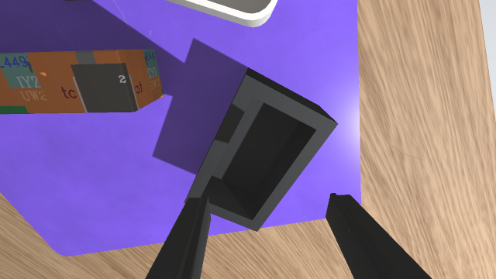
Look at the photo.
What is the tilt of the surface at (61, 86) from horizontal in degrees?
0
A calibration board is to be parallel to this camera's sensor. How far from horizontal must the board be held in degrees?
25
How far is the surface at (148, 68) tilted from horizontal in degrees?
90
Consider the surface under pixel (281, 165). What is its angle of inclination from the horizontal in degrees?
90
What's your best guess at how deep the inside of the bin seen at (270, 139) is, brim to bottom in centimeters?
2.8
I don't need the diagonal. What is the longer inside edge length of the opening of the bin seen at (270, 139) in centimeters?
7.5
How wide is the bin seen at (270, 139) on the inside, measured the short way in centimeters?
3.9
